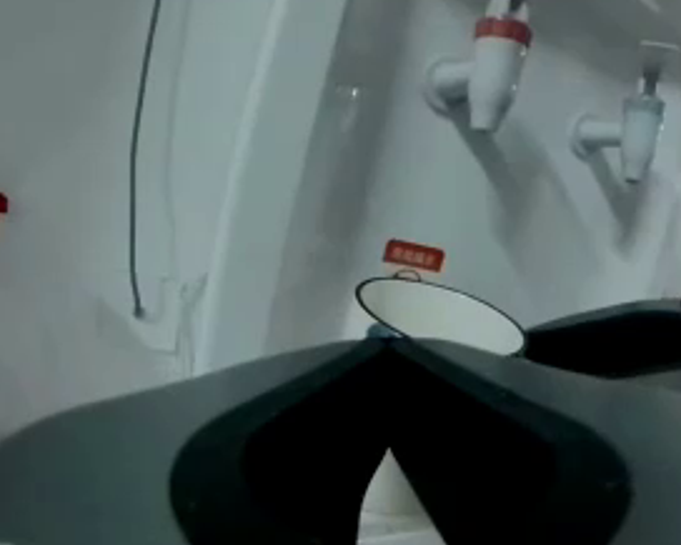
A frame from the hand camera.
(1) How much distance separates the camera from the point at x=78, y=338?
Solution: 39.5 centimeters or so.
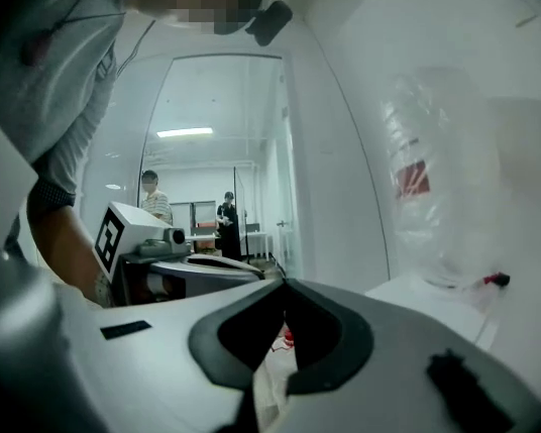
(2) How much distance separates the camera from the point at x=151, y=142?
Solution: 342.5 centimeters or so.
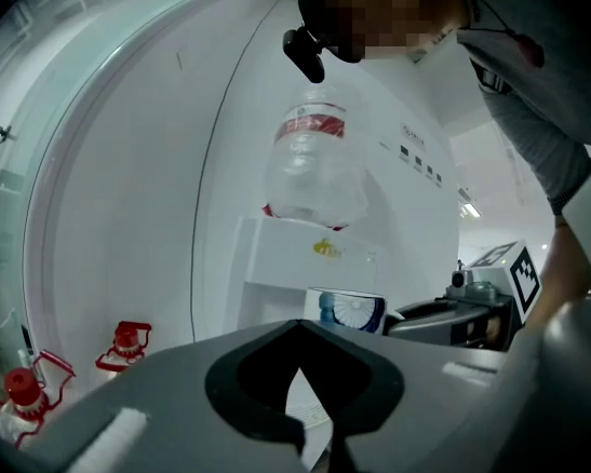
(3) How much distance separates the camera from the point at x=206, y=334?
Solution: 42.3 centimeters or so.
